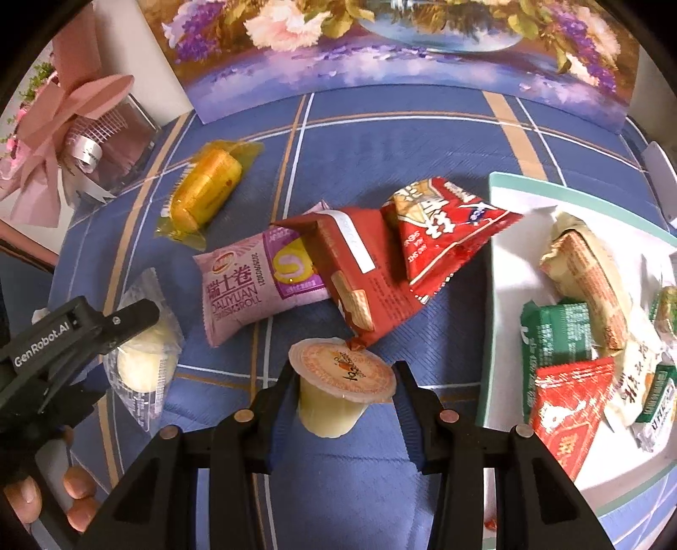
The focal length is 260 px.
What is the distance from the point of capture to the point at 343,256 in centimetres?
11.9

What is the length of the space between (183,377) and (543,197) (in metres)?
0.302

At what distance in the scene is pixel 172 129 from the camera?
0.288 meters

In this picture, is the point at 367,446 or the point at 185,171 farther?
the point at 185,171

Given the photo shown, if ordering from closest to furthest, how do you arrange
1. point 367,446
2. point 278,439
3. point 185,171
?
point 278,439, point 367,446, point 185,171

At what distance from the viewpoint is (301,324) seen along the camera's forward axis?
16.2 cm

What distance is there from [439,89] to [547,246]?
0.211m

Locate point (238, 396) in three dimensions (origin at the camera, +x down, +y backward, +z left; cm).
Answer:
(6.7, -15.9, 7.2)

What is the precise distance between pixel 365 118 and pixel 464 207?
0.157 m

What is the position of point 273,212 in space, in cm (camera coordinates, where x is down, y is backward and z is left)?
(-6.6, -18.9, 5.4)

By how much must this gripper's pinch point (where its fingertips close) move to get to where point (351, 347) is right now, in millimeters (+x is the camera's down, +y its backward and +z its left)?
(-13, 5, -3)

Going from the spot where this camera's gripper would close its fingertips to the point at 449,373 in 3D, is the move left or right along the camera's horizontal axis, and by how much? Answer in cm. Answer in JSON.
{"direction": "right", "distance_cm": 6.1}

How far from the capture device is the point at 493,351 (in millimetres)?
109

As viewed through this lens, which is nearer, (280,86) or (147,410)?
(147,410)

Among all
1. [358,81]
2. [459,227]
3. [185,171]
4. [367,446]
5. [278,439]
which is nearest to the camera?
[278,439]

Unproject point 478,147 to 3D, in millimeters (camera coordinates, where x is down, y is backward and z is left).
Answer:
(-126, -170, -114)

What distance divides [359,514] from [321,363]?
0.115m

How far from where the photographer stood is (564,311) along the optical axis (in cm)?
10.3

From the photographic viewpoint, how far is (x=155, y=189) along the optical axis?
24.5 cm

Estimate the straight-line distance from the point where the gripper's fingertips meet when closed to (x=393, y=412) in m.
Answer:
0.042

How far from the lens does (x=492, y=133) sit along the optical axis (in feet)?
0.561

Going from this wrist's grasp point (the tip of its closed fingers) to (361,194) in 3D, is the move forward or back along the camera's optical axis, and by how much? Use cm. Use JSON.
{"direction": "forward", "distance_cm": 4.8}

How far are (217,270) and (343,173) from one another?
0.387 ft

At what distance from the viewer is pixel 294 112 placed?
0.731ft

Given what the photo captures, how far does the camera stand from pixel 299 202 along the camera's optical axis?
187 millimetres

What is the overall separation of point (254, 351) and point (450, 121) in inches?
9.94
